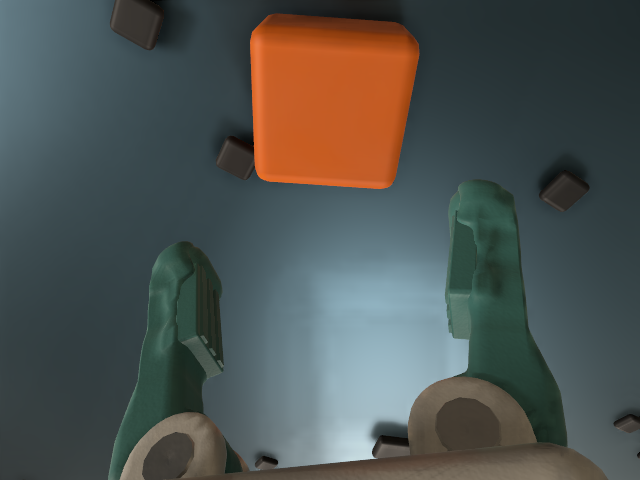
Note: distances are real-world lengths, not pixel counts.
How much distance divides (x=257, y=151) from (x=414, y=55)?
6.6 cm

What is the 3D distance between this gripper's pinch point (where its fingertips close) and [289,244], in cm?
10.4

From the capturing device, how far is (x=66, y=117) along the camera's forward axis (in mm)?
185

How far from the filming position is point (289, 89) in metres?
0.138

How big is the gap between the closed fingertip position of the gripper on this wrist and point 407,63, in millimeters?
66

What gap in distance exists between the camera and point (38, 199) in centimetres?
21.2

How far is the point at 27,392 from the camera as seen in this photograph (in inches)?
12.59

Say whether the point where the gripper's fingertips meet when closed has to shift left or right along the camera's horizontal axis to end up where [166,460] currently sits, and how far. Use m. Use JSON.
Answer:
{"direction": "left", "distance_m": 0.028}

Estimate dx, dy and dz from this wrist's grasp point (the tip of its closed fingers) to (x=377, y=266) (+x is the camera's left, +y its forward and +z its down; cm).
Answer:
(-3.2, 11.0, 1.6)

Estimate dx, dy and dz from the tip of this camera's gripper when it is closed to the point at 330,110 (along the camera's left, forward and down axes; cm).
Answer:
(-0.2, 1.9, -4.6)

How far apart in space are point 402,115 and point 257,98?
0.052 meters

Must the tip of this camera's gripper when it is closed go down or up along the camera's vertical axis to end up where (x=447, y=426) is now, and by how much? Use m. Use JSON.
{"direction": "down", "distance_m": 0.028}

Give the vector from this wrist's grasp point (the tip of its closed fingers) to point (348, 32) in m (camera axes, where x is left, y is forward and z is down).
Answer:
(-0.007, 0.008, -0.068)

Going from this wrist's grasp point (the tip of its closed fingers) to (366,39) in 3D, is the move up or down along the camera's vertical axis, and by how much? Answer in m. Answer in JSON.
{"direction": "up", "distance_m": 0.066}

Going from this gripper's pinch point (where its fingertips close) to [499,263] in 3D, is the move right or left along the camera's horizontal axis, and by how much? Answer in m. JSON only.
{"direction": "right", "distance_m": 0.038}

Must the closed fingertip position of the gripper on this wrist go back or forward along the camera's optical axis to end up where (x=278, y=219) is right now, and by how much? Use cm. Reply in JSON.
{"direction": "forward", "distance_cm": 9.3}

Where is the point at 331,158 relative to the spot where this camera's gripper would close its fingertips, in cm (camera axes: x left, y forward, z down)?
(-0.3, 3.0, -3.1)

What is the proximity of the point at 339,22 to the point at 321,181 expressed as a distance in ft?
0.190

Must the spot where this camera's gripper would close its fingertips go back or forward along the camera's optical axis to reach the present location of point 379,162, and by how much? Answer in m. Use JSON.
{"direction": "forward", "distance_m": 0.030}

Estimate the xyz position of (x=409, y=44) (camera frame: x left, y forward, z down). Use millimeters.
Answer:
(-29, 130, -64)
